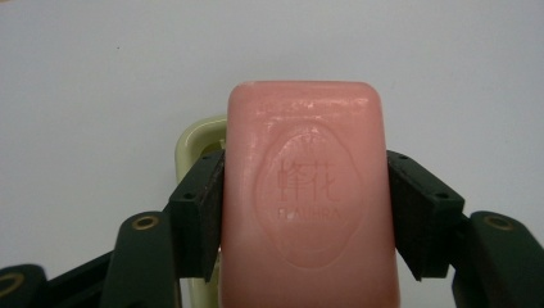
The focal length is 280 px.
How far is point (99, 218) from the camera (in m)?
0.162
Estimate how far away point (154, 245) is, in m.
0.058
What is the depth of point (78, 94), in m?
0.200
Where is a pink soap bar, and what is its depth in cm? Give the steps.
Pixel: (308, 240)
Edge pixels: (225, 195), (388, 195)
Size in the image = 388 - 225 = 163 px
Physical size ≈ 4.5 cm
Depth = focal length · physical size / size in the image = 280 · 4.5 / 163 = 7.7 cm
